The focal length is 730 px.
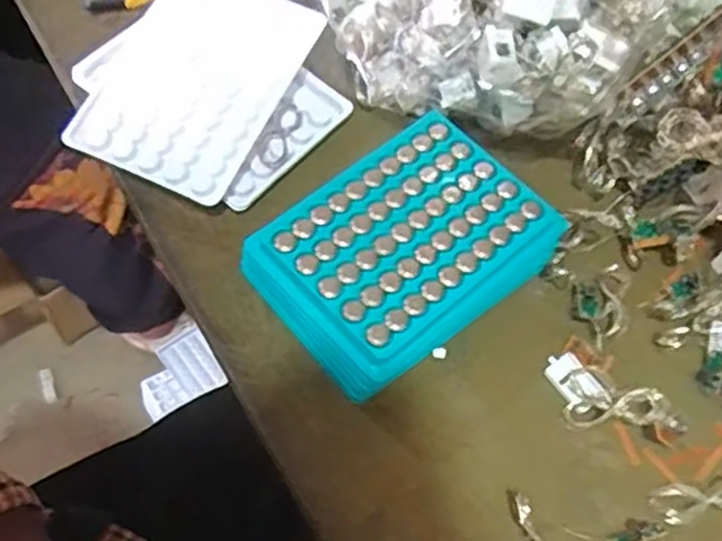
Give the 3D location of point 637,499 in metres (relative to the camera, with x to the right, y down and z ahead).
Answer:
(0.124, 0.104, 0.336)

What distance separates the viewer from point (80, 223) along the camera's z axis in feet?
2.264

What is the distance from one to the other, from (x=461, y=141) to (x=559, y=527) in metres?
0.193

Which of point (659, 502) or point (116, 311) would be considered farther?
point (116, 311)

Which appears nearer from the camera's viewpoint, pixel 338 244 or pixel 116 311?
pixel 338 244

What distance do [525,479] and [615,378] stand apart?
68 millimetres

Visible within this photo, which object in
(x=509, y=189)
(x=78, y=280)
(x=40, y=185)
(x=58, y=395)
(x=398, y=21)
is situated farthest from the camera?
(x=58, y=395)

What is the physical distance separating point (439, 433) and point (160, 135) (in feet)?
0.685

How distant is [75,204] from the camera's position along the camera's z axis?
664 mm

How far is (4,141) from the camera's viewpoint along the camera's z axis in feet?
1.984

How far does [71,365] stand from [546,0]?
887 millimetres

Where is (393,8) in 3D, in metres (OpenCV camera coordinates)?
(0.016, -0.142, 0.422)

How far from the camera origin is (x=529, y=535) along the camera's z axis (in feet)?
1.029

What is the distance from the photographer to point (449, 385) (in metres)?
0.354

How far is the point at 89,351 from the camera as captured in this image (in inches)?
41.99

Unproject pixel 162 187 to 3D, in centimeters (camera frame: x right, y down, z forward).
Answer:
(-10.4, -4.3, 37.9)

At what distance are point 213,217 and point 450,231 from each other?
12.3 cm

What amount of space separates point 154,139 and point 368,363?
0.167m

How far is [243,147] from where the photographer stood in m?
0.386

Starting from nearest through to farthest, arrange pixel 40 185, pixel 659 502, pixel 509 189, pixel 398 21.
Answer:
pixel 659 502 < pixel 509 189 < pixel 398 21 < pixel 40 185

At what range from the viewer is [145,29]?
0.419m

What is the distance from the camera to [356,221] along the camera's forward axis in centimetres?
35.6
